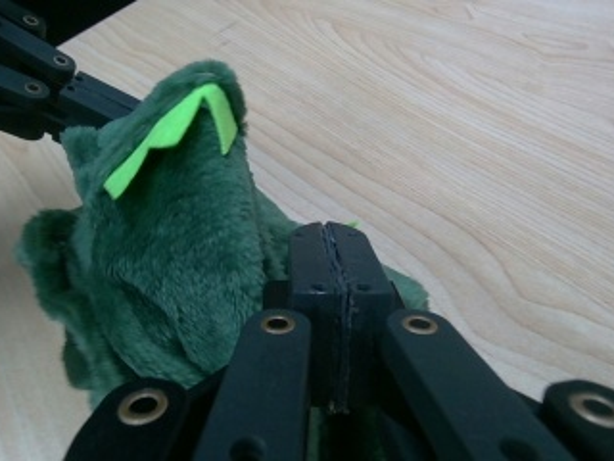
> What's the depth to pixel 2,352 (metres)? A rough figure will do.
0.20 metres
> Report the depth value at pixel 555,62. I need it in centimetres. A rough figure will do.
24 centimetres
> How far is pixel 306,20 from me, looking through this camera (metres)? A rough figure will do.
0.33 metres
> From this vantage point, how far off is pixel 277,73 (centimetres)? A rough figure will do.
29 centimetres
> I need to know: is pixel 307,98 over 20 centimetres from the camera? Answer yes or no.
Yes
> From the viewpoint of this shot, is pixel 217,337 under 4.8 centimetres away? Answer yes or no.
No
